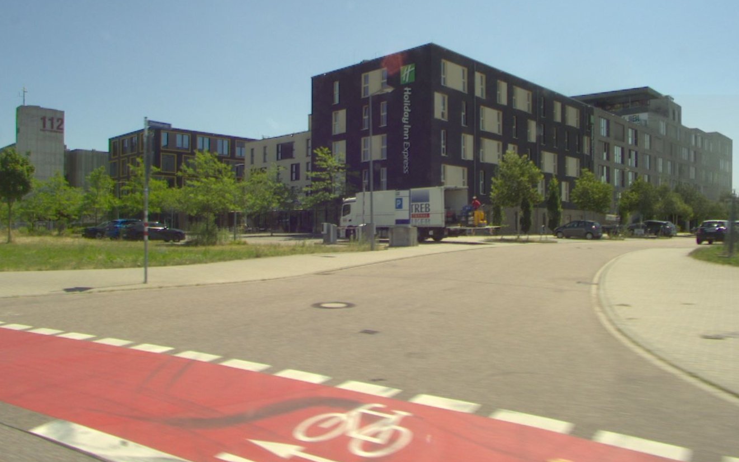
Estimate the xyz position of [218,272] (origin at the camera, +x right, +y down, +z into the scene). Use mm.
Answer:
(-4419, 1163, 15827)

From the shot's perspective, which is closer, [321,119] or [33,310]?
[33,310]

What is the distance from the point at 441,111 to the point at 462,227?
61.9 feet

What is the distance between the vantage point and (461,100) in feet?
168

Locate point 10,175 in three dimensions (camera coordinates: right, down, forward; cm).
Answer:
(-2224, -328, 3256)

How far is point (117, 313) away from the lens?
8.54 m

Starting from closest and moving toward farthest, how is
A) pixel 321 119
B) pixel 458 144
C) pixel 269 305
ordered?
pixel 269 305 < pixel 458 144 < pixel 321 119

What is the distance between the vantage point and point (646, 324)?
8.79 m

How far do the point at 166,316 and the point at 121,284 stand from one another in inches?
190

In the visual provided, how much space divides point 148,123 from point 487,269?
10.7m

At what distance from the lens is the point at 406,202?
30.1m

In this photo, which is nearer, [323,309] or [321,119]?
[323,309]

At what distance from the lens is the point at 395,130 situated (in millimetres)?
50371

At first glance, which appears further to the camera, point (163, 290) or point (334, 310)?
point (163, 290)

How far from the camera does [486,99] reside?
178ft

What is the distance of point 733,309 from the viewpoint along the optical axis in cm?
1030

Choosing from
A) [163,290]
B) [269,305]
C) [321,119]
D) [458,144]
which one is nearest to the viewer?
[269,305]

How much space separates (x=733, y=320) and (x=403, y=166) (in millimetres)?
41641

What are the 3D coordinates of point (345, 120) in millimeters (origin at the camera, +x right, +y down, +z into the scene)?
(-2466, -10648, 54832)

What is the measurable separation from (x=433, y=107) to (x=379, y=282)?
3629cm

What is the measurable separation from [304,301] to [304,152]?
65208 millimetres

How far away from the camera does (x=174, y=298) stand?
10293 mm

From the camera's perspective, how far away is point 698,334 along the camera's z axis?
7.83 metres
